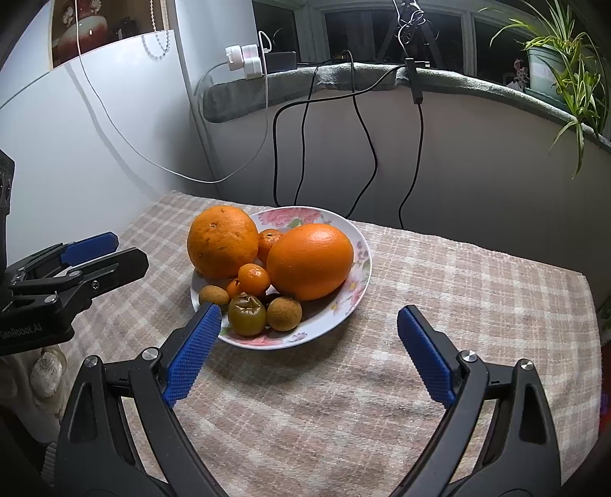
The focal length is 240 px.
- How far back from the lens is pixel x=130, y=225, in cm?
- 38.3 cm, roughly.
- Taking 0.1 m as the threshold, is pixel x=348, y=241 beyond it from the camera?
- yes
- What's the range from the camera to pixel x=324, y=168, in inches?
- Around 16.7 in.
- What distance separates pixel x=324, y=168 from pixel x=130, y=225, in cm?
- Approximately 41.3 cm.
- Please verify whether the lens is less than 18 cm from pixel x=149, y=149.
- no
